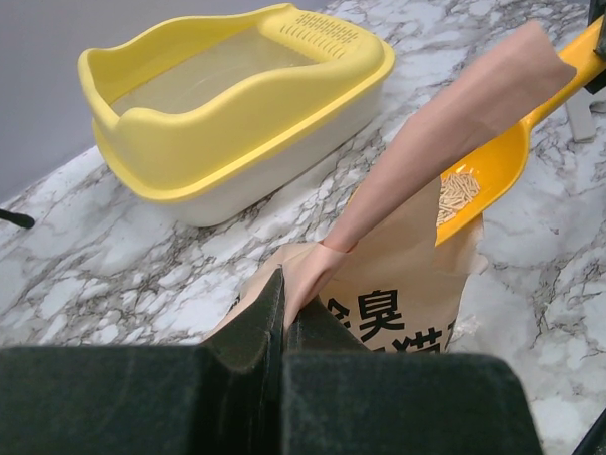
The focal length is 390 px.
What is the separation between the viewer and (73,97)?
1.979 ft

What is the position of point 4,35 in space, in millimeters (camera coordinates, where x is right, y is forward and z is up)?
(-390, 518, 250)

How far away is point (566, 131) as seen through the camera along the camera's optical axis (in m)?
0.450

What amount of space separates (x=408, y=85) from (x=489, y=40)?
0.519ft

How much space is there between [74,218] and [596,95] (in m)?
0.698

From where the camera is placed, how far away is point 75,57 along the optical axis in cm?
57.8

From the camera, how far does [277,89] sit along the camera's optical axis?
1.304ft

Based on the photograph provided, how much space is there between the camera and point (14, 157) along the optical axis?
0.596 m

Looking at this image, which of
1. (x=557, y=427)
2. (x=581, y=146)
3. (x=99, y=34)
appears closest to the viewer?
(x=557, y=427)

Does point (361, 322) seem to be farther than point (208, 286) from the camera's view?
No

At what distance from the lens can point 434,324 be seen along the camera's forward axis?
18.3 cm

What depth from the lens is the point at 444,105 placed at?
84 mm

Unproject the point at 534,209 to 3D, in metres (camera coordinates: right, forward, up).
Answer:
(0.238, 0.396, 0.018)

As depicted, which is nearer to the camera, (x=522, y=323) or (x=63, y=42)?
(x=522, y=323)

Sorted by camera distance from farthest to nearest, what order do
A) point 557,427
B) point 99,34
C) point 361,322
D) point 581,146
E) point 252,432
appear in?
1. point 99,34
2. point 581,146
3. point 557,427
4. point 361,322
5. point 252,432

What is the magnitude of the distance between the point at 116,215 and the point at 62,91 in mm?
226

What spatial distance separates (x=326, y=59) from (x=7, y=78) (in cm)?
43.7

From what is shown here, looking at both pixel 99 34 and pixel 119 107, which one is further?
pixel 99 34

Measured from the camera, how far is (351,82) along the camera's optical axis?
17.45 inches

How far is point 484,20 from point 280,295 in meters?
0.693

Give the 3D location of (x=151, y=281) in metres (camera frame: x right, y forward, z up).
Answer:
(-0.172, 0.448, -0.061)

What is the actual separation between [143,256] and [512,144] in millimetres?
410

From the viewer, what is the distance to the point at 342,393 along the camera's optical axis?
0.104 feet
